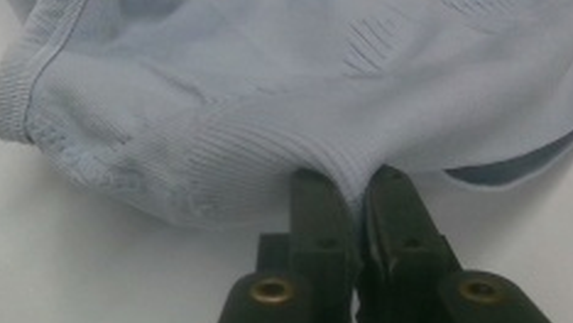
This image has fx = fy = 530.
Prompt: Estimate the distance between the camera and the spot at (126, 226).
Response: approx. 190 mm

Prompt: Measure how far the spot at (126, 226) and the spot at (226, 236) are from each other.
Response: approx. 36 mm

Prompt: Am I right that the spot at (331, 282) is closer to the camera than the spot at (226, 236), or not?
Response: yes

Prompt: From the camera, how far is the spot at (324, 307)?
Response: approx. 79 mm

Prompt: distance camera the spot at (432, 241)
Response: approx. 80 mm

